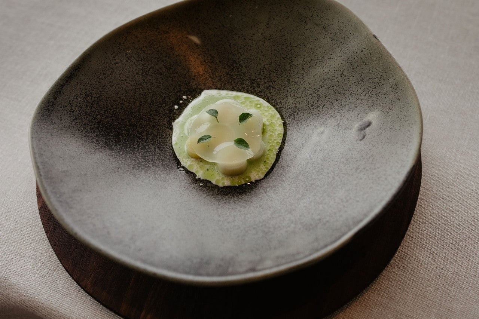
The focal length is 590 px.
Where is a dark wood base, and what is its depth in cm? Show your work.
Location: (240, 298)
Endpoints: (82, 287), (393, 255)
Size in pixels = sqrt((393 - 82)**2 + (287 - 255)**2) = 313 px
Physical size ~ 20.5 cm
Depth = focal length * physical size / size in pixels = 590 * 20.5 / 313 = 38.6 cm
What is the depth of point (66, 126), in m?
0.441
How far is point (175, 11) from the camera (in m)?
0.514
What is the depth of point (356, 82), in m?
0.457
